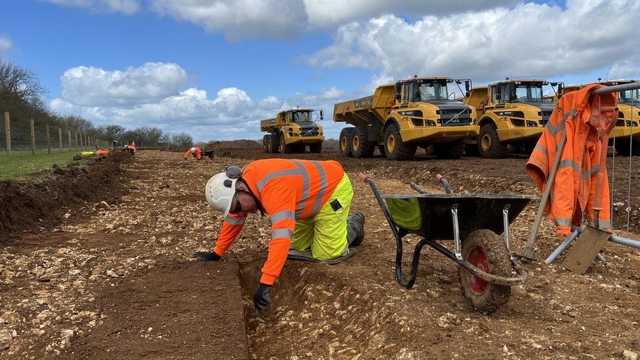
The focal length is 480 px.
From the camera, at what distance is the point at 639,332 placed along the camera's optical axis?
9.78ft

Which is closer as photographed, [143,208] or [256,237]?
[256,237]

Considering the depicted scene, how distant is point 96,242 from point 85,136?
3585 centimetres

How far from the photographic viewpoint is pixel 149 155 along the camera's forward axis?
31516 mm

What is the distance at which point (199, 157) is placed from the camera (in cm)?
2386

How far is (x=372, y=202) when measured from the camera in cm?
856

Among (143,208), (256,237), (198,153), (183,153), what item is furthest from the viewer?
(183,153)

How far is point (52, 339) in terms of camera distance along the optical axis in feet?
10.6

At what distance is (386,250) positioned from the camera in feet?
17.6

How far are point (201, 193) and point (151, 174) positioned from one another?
610 centimetres

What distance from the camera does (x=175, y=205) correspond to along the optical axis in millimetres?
8500

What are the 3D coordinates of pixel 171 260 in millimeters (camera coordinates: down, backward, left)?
(839, -5031, 1558)

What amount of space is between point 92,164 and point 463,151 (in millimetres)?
12003

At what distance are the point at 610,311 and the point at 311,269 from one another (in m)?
2.47

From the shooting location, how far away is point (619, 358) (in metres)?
2.63

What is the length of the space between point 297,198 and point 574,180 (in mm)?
2518

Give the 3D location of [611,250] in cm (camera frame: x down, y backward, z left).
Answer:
(73, -502, -305)

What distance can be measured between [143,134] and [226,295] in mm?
78034

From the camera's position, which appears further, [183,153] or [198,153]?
[183,153]

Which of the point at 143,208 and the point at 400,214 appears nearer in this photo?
the point at 400,214

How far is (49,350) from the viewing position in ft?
10.1

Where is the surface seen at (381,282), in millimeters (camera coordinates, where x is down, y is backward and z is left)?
(863, -4047, -523)

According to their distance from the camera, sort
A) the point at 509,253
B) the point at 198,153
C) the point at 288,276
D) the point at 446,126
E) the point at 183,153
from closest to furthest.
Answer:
1. the point at 509,253
2. the point at 288,276
3. the point at 446,126
4. the point at 198,153
5. the point at 183,153
